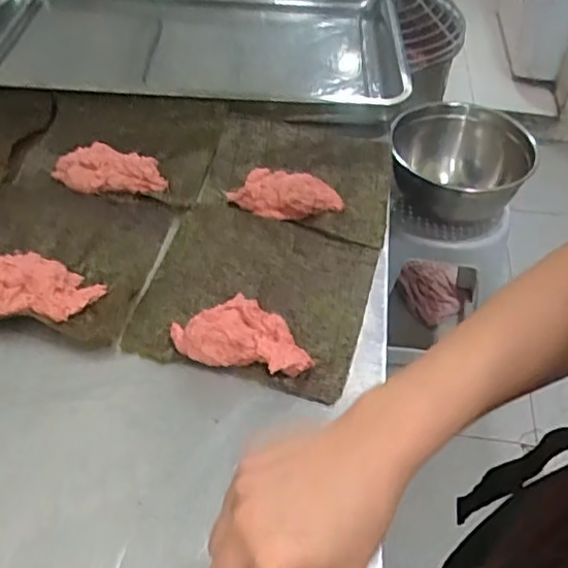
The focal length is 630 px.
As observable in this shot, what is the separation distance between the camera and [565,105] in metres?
2.061

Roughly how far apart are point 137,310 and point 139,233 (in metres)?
0.092

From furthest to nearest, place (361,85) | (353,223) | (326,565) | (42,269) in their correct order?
(361,85)
(353,223)
(42,269)
(326,565)

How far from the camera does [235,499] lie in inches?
12.59

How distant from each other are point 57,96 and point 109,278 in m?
0.281

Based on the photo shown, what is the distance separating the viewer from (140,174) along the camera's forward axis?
0.669 m

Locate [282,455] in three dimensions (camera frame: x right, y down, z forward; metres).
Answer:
(0.000, 0.090, 0.334)

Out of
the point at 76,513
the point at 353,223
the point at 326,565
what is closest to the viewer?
the point at 326,565

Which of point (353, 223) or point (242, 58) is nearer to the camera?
point (353, 223)

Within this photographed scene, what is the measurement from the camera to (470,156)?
118.5 cm

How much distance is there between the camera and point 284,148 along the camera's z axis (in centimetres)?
74.1

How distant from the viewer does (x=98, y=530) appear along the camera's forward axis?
445 millimetres

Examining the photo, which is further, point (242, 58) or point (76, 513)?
point (242, 58)

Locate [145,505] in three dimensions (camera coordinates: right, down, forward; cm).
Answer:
(-9.8, 15.8, 45.8)

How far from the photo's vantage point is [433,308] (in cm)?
161.3

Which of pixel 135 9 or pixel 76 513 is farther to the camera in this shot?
pixel 135 9

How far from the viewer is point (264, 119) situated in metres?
0.740

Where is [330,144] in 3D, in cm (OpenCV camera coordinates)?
(5.6, -16.7, 75.0)

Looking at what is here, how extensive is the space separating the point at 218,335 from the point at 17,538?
0.198 meters

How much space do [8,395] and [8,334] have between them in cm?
6.0

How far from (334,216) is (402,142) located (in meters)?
0.635

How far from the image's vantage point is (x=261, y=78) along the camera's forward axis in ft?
3.411

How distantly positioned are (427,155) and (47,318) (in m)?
0.887
